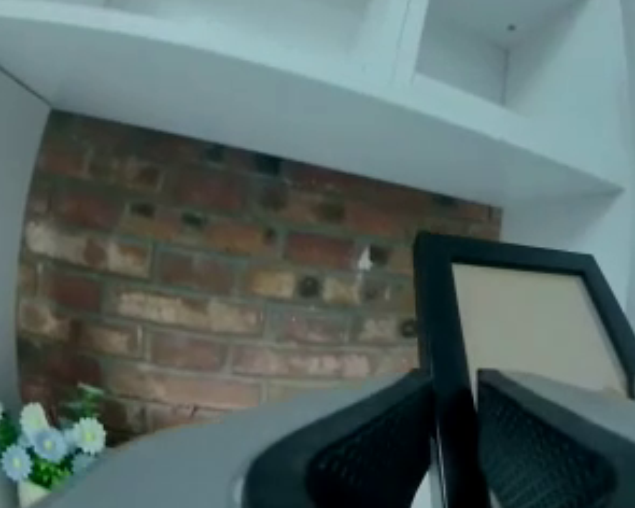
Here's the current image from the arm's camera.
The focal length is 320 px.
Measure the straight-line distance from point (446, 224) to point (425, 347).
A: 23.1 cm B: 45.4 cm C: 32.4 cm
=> B
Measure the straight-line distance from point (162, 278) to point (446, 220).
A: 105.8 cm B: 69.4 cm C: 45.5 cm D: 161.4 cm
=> C
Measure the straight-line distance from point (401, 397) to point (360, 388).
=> 1.4 cm
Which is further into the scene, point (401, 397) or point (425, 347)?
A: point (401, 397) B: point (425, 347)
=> B
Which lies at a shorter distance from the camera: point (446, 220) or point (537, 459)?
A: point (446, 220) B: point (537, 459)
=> B
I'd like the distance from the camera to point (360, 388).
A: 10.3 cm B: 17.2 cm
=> A
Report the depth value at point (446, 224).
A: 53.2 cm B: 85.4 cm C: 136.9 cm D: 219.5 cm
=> A
